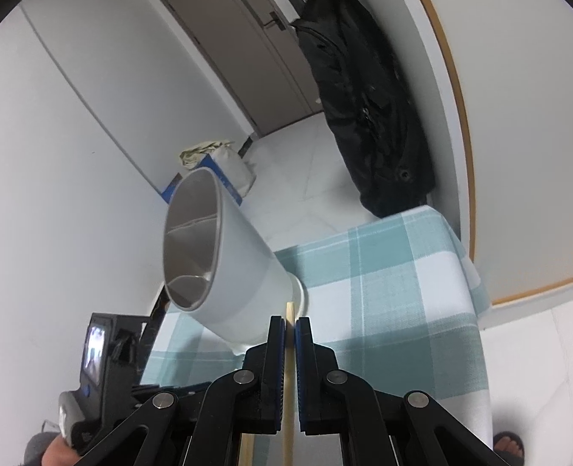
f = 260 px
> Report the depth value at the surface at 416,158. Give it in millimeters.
379 millimeters
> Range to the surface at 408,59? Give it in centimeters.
25.5 centimeters
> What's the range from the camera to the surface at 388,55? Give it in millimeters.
313 millimeters
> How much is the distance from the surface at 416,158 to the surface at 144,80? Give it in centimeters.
188.4 centimeters
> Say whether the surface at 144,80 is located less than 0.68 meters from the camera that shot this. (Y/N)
N
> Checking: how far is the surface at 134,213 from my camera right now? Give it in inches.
47.9 inches
